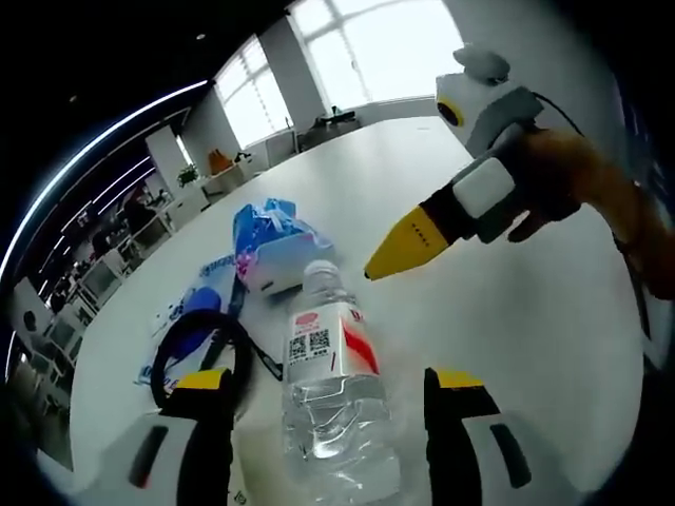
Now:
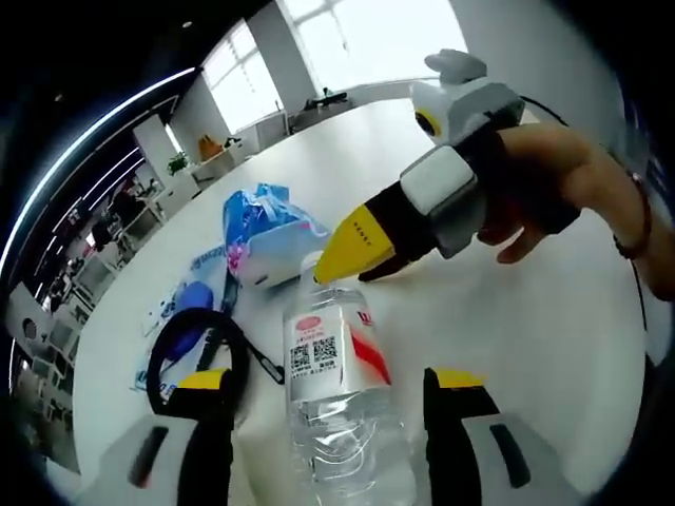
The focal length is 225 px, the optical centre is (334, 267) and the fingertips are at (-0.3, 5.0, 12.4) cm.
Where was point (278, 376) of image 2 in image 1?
[278, 372]
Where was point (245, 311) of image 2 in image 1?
[250, 314]
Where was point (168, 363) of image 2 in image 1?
[173, 360]
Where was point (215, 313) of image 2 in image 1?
[222, 315]
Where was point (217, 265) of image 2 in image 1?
[226, 272]
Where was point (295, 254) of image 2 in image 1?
[299, 263]
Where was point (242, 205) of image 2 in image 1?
[251, 217]
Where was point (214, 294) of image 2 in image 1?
[222, 298]
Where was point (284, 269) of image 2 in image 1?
[288, 276]
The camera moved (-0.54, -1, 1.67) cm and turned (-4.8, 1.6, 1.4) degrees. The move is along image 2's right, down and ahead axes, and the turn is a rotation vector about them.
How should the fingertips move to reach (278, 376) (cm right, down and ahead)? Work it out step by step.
Same point in image 1: (278, 372)
Lens distortion: large, but it has little effect on this depth
Corrected for the turn = (278, 372) rotated by (4.8, -1.6, -1.4) degrees = (276, 352)
Disparity in y = 352 − 376 = -24 px
Pixels from centre = 352 − 267 = 85 px
Depth = (focal length × move down − pixels from centre × move ahead) ÷ disparity = (225 × (-1) − 85 × 1.67) ÷ (-24) = (-225 − 141.95) ÷ (-24) = -366.95 ÷ (-24) = 15.3 cm
Right of the camera ≈ -4.2 cm
Down from the camera ≈ 8.3 cm
Offset = (right, down, depth) − fingertips = (-4.2, 8.3, 15.3) − (-0.3, 5.0, 12.4) = (-3.9, 3.3, 2.9) cm
Would closing now pinch that exact spot? no
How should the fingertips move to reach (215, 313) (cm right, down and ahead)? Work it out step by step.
Same point in image 1: (222, 315)
Lens distortion: large, but it has little effect on this depth
Corrected for the turn = (222, 315) rotated by (4.8, -1.6, -1.4) degrees = (217, 299)
Disparity in y = 299 − 313 = -14 px
Pixels from centre = 299 − 267 = 32 px
Depth = (focal length × move down − pixels from centre × move ahead) ÷ disparity = (225 × (-1) − 32 × 1.67) ÷ (-14) = (-225 − 53.44) ÷ (-14) = -278.44 ÷ (-14) = 19.9 cm
Right of the camera ≈ -11.9 cm
Down from the camera ≈ 4.6 cm
Offset = (right, down, depth) − fingertips = (-11.9, 4.6, 19.9) − (-0.3, 5.0, 12.4) = (-11.6, -0.4, 7.5) cm
Would closing now pinch that exact spot? no
